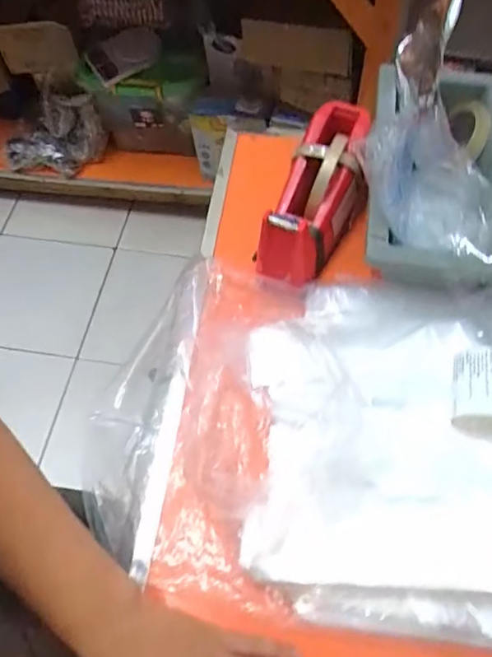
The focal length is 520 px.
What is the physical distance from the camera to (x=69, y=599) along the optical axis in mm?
357

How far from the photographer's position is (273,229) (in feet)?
1.646

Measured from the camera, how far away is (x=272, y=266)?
0.529m

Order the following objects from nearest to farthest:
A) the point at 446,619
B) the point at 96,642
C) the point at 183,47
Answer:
the point at 96,642, the point at 446,619, the point at 183,47

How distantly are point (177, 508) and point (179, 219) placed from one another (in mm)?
1314

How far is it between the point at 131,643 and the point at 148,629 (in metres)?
0.014

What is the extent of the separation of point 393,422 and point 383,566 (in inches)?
4.79

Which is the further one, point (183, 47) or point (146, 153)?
point (146, 153)

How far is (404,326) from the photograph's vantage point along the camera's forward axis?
0.503 meters

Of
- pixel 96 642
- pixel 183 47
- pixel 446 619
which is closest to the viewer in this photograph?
pixel 96 642

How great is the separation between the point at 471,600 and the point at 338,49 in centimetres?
108.2

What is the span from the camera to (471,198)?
0.498 metres

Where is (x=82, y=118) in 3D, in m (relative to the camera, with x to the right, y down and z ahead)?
(-0.464, -0.594, 1.469)

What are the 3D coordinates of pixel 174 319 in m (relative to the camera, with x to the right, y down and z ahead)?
(-0.076, -0.010, 0.548)

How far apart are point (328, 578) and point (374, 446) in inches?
4.61

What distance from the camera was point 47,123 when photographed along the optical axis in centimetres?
150.2

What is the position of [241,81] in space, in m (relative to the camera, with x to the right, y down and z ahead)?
(-0.011, -0.624, 1.309)

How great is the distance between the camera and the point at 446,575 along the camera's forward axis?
40.5cm

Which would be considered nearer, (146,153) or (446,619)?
(446,619)

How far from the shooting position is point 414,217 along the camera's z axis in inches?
20.15

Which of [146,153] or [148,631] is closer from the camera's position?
[148,631]

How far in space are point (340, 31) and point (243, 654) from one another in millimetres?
1121

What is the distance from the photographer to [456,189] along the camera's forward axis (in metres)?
0.505
